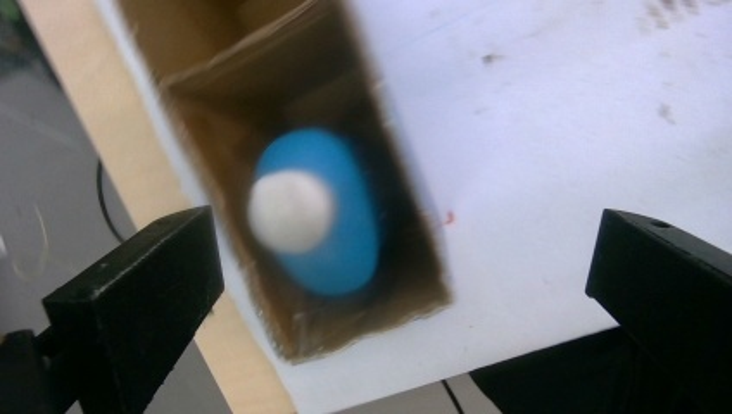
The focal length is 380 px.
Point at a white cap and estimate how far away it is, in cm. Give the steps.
Pixel: (290, 209)
Edge pixels: (247, 211), (334, 211)
Size in the image = 334 - 247 = 87 px
Physical size ≈ 3.3 cm
Distance = focal length × physical size / size in the image = 380 × 3.3 / 87 = 14.4 cm
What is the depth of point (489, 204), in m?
0.324
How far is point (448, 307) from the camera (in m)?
0.345
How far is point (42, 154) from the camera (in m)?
1.117
